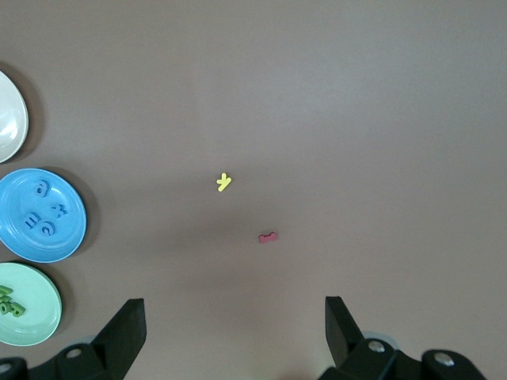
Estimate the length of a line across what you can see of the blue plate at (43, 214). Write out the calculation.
Real size ≈ 19.6 cm
Edges: (43, 169), (43, 262)
Apparent size = 262 − 169 = 93 px
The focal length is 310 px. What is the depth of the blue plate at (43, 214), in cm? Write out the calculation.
Distance from the camera = focal length × real size ÷ apparent size = 310 × 19.6 ÷ 93 = 65.3 cm
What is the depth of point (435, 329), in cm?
64.9
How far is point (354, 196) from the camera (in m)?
0.60
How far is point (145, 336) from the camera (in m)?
0.15
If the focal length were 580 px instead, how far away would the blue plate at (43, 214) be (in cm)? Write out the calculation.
Distance from the camera = focal length × real size ÷ apparent size = 580 × 19.6 ÷ 93 = 122.2 cm
